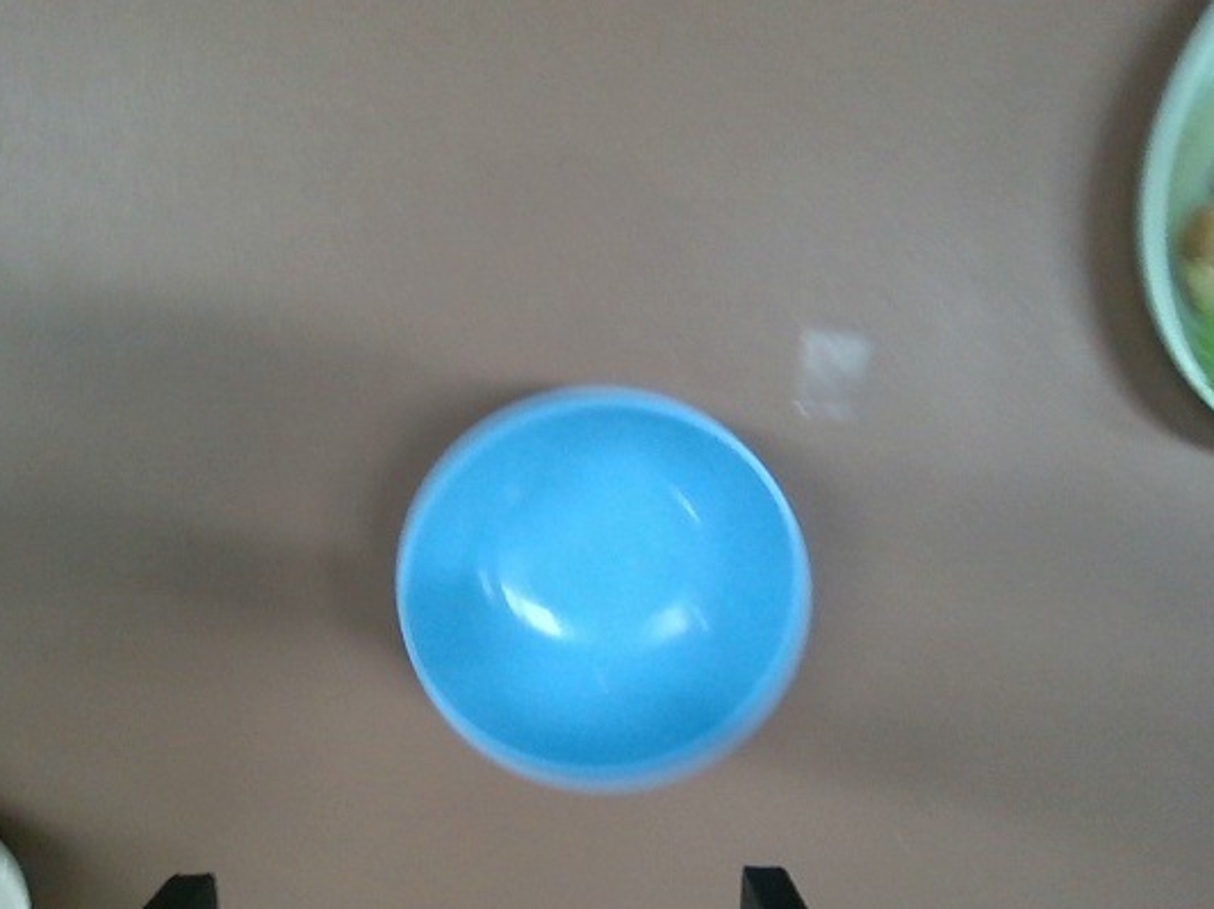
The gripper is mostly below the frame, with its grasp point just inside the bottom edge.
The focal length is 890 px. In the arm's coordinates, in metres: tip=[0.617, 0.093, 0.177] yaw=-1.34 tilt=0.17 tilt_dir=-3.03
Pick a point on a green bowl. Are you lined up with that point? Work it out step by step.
Green bowl: pixel (1208, 117)
Going straight down, the gripper lands at: (521, 600)
Gap right in the picture: about 0.228 m
Gap up in the picture: about 0.163 m
Picture right, in the arm's axes = (cos(yaw), sin(yaw)) = (cos(-1.34), sin(-1.34)) = (0.229, -0.973)
Picture up, in the arm's axes = (-sin(yaw), cos(yaw)) = (0.973, 0.229)
Move = gap right * picture right + gap up * picture up = 0.228 * (0.229, -0.973) + 0.163 * (0.973, 0.229) = (0.211, -0.185) m
New position = tip + move = (0.617, 0.093) + (0.211, -0.185) = (0.828, -0.092) m
Length of the move = sqrt(0.211^2 + (-0.185)^2) = 0.281 m
Lined up (within 0.02 m)? 0.281 >= 0.02, so no
